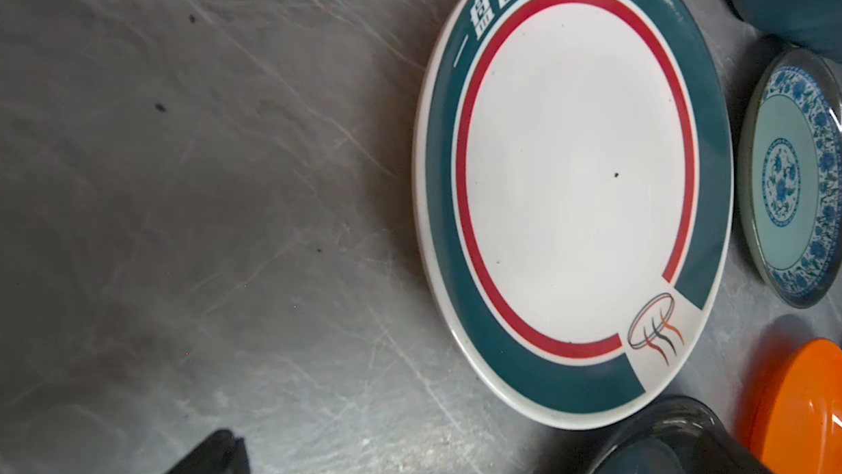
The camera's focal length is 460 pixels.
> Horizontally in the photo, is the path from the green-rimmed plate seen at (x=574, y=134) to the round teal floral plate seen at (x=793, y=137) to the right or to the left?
Right
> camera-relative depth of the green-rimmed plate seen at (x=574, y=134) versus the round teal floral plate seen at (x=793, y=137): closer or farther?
Closer
